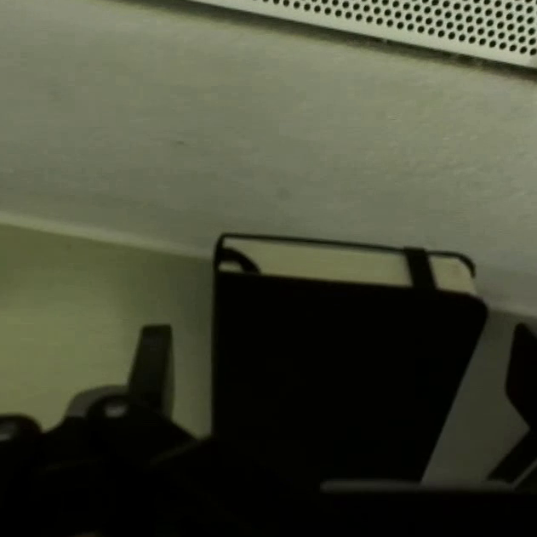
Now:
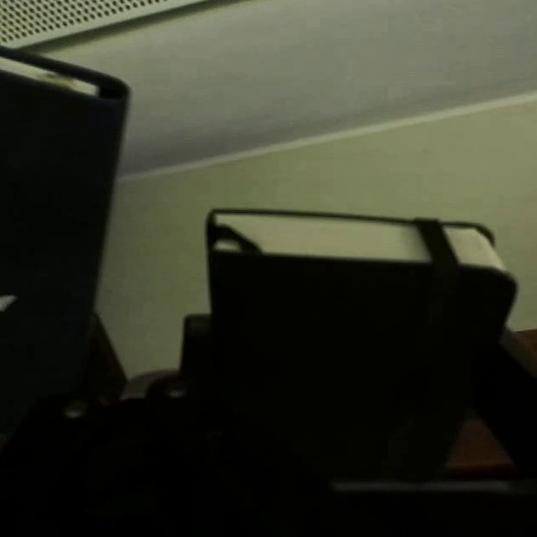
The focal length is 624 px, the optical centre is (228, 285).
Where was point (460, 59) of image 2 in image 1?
[52, 138]
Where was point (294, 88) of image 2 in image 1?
out of view
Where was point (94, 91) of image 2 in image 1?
moved
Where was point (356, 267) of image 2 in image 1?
moved
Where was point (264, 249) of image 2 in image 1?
moved
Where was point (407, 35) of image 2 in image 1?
[34, 82]
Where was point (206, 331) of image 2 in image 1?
on the gripper
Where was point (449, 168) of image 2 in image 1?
out of view
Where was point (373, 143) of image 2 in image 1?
out of view
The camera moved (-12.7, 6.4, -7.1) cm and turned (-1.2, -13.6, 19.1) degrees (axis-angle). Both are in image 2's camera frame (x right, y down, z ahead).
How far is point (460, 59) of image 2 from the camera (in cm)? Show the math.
In image 1: (52, 138)
Lens distortion: small
Corrected for the turn = (52, 138) rotated by (1.2, 13.6, -19.1) degrees = (163, 171)
Parallax in x = 163 − 460 = -297 px
Pixels from centre = 163 − 228 = -65 px
Depth = (focal length × move right − pixels from centre × move ahead) / parallax = (624 × (-12.7) − (-65) × (-7.1)) / (-297) = (-7924.8 − 461.5) / (-297) = -8386.3 / (-297) = 28.2 cm
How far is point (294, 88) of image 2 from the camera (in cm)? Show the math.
In image 1: out of view, so can't triangulate
Depth by eye ≈ 30.1 cm
